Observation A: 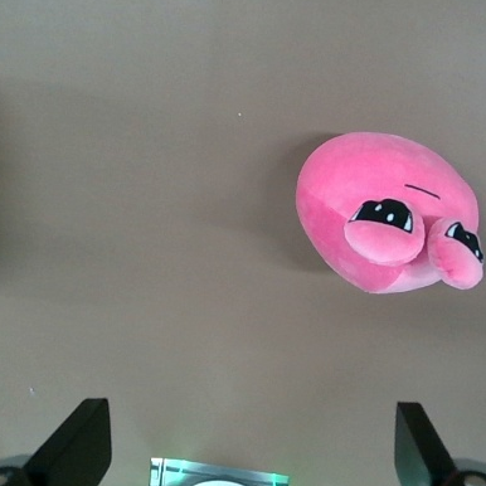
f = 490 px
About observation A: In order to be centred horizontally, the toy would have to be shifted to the left.
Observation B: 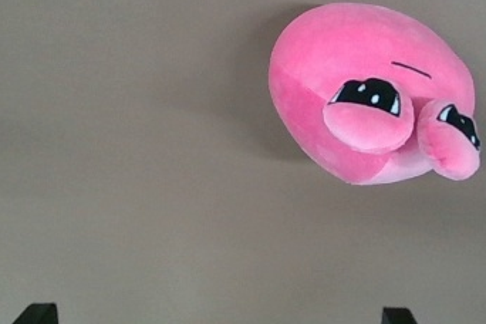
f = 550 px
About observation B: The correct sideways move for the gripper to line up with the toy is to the right.
